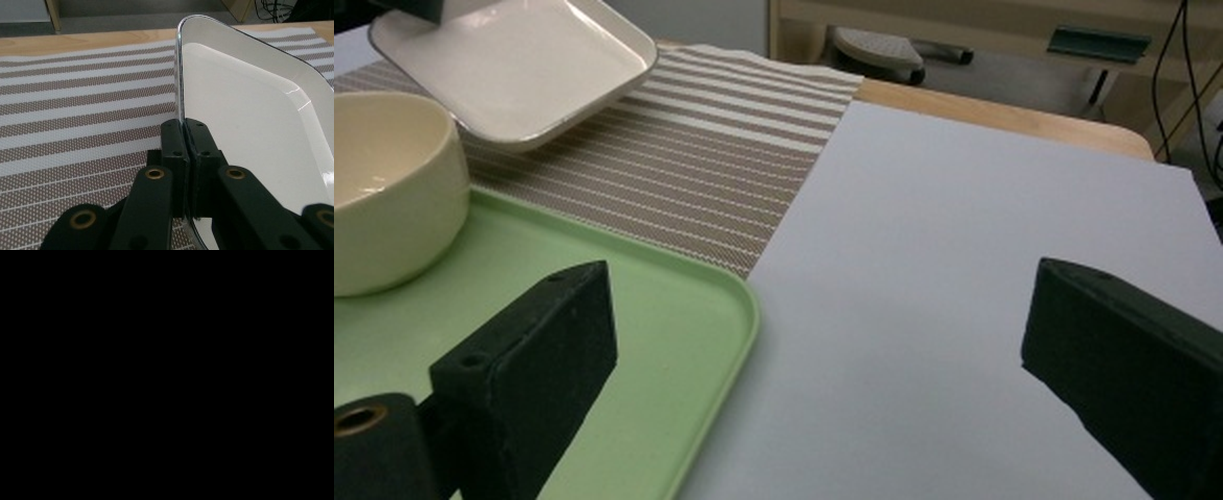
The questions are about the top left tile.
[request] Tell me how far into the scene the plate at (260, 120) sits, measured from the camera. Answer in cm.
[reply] 17.9 cm.
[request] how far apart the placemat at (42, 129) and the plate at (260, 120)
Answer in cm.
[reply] 17.6 cm.
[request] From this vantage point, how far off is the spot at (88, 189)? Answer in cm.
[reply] 16.0 cm.
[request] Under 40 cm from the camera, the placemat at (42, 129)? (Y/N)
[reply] Y.
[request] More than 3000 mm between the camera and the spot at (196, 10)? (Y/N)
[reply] N.
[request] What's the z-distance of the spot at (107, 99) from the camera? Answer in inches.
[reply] 8.3 in.
